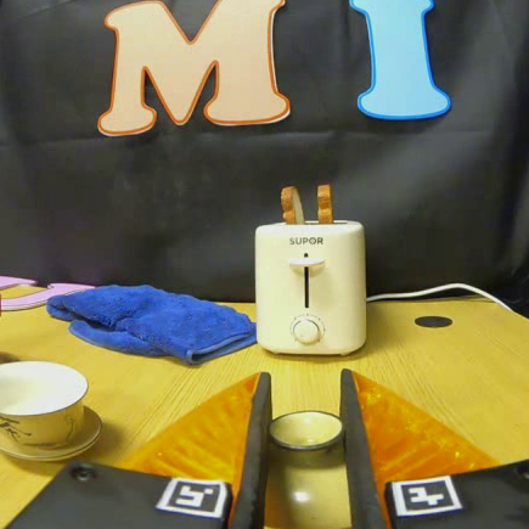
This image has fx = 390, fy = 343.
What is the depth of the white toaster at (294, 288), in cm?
45.3
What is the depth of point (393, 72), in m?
0.662
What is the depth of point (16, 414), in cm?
16.7
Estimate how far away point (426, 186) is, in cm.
66.2
